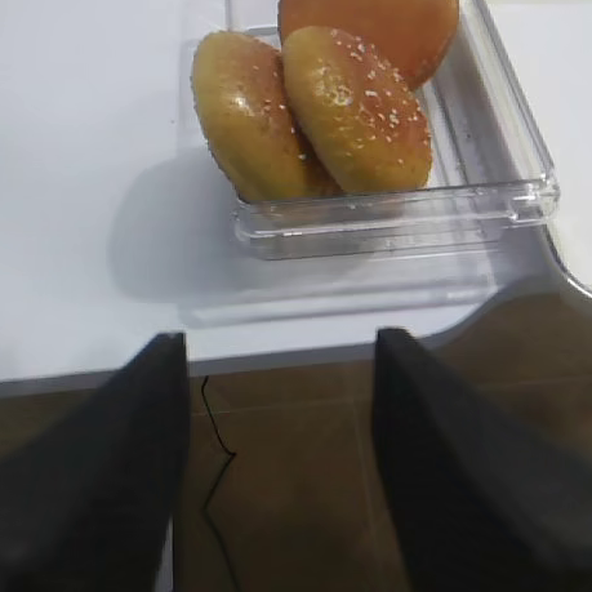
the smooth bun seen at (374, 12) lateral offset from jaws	5.6 centimeters right
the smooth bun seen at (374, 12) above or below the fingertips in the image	above
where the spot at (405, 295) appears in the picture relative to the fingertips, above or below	above
